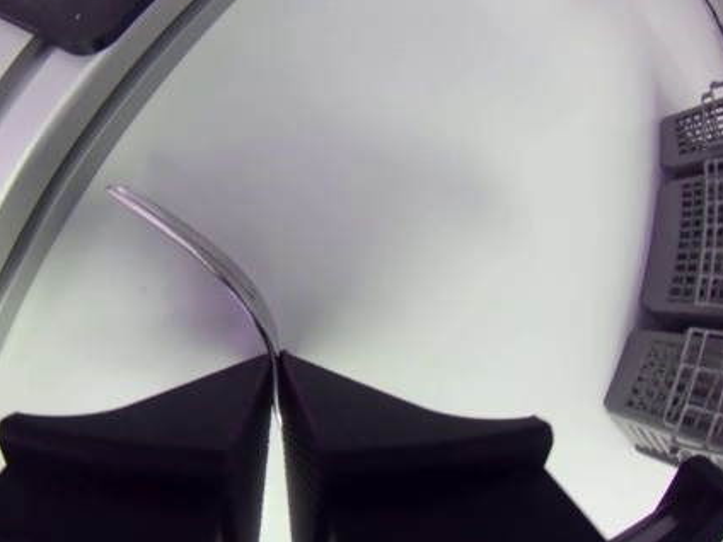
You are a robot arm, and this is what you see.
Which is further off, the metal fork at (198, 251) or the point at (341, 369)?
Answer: point at (341, 369)
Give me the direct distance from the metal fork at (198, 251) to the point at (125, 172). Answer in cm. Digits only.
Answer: 3.6
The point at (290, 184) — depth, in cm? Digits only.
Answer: 12.1
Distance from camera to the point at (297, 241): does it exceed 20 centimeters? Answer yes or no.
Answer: no
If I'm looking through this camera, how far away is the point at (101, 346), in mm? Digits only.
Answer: 100
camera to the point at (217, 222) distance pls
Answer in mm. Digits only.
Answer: 113
